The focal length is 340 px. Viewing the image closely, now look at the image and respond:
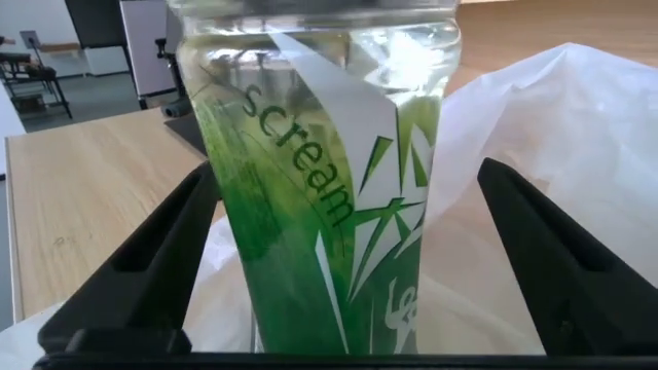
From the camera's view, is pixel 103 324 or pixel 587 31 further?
pixel 587 31

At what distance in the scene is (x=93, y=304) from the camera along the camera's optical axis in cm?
6.6

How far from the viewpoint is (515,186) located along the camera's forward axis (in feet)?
0.347

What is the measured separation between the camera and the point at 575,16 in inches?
10.49

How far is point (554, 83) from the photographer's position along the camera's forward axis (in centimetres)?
19.5

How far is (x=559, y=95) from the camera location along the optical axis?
0.636 feet

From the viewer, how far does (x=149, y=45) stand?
0.942 metres

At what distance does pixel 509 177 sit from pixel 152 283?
0.353ft

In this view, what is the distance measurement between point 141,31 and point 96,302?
41.91 inches

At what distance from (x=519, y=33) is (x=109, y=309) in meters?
0.360

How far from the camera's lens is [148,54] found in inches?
37.44

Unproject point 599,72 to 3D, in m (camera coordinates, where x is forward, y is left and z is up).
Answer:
(0.177, -0.147, 0.060)

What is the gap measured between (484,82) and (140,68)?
3.341 feet

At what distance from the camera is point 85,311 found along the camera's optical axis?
0.065 meters

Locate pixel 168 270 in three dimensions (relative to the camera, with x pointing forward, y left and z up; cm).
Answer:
(8.0, 3.8, -2.1)
